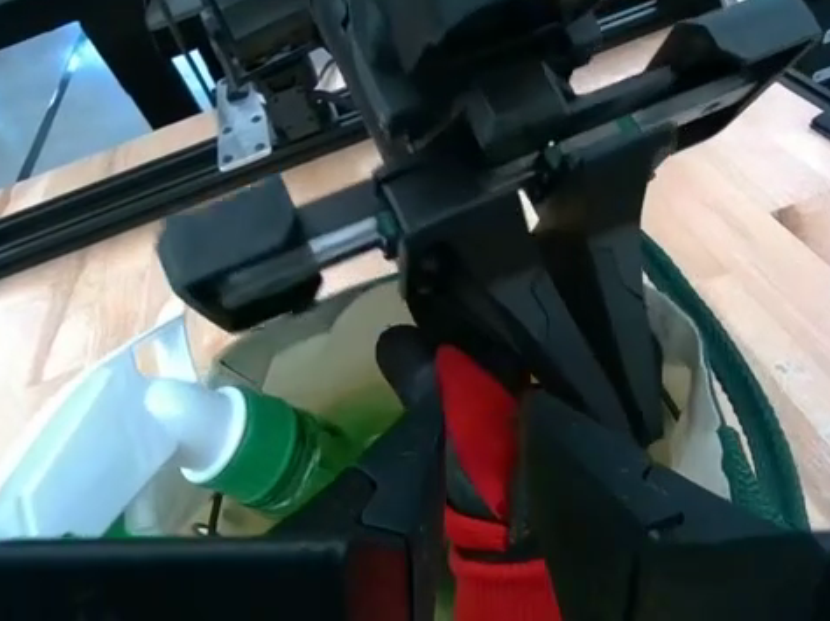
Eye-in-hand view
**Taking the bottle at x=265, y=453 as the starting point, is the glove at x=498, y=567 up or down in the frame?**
Down.

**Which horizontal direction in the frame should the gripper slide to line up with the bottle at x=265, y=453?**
Left.

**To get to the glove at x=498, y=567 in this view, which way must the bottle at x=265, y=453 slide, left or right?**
Right.

